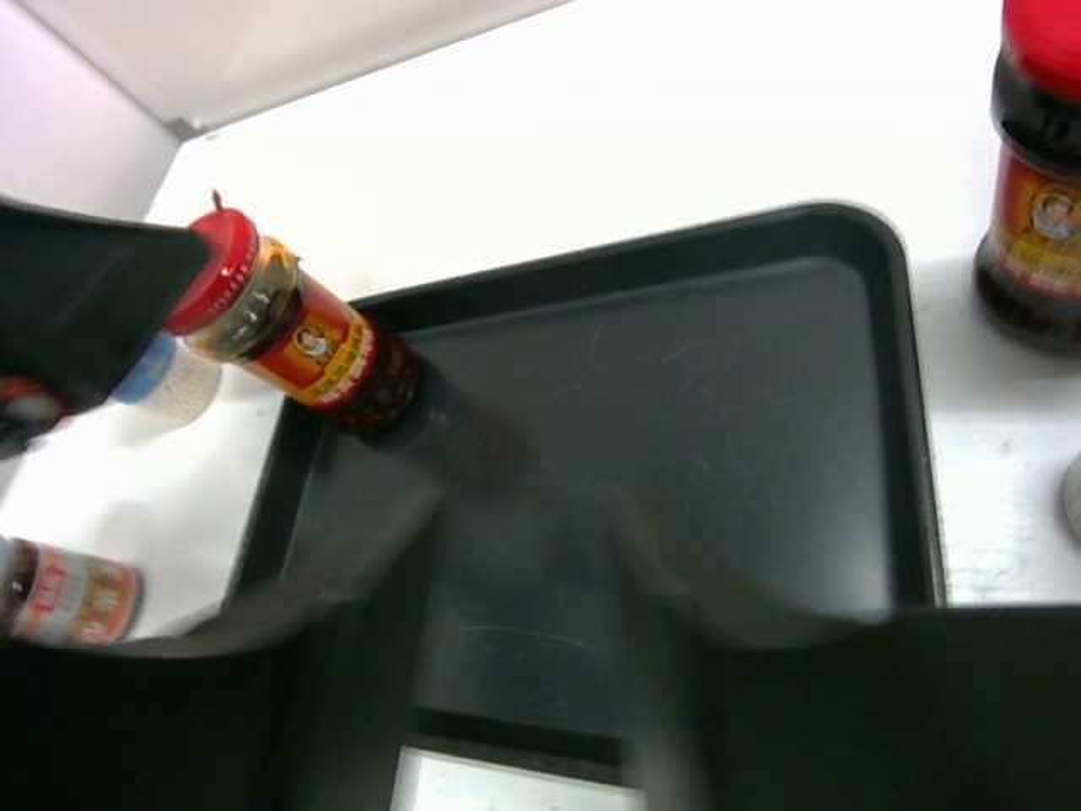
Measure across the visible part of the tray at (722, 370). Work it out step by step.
Real size ≈ 22.6 cm
Edges: (535, 261), (631, 719)
Apparent size = √((631 - 535)² + (719 - 261)²) = 468 px
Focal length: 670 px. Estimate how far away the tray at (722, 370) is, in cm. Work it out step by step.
Depth = focal length · real size / apparent size = 670 · 22.6 / 468 = 32.4 cm
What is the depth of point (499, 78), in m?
0.490
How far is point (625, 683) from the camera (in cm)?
26.8
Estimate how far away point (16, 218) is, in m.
0.201
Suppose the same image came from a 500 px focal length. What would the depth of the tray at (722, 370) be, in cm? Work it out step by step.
Depth = focal length · real size / apparent size = 500 · 22.6 / 468 = 24.1 cm
